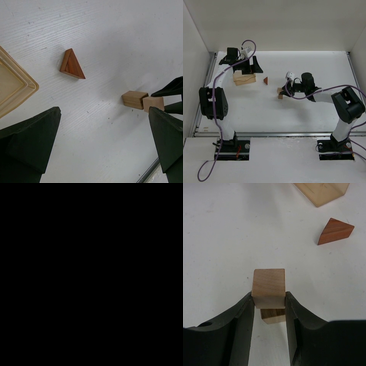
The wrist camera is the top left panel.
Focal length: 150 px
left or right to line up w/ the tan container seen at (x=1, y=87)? left
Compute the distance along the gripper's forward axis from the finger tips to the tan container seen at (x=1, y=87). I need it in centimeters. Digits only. 6.9
